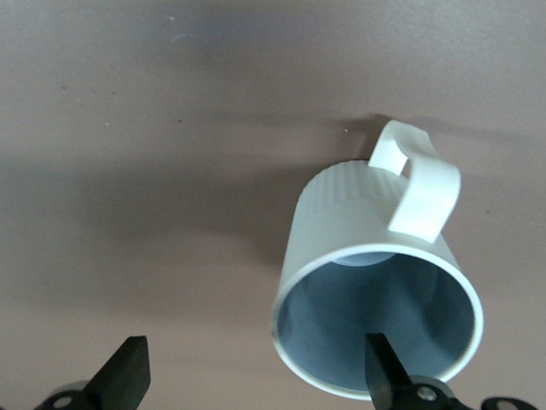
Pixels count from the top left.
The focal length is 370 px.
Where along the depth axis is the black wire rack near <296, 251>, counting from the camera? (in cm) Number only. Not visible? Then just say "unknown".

unknown

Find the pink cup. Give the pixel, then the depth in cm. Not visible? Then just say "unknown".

unknown

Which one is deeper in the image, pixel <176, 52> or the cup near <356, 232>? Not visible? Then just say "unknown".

pixel <176, 52>

